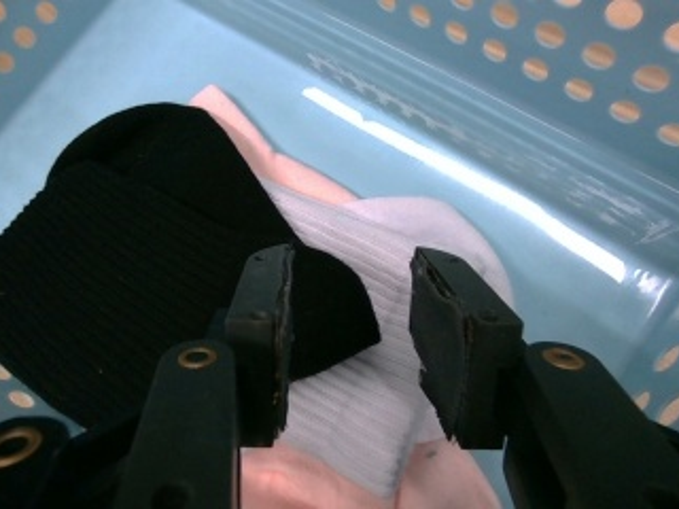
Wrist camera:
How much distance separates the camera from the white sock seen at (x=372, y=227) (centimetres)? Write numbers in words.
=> fifteen centimetres
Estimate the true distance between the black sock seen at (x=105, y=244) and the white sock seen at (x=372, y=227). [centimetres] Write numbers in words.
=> nine centimetres
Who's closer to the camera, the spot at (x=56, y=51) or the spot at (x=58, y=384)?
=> the spot at (x=58, y=384)
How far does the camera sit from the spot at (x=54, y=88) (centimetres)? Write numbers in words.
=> twenty-one centimetres
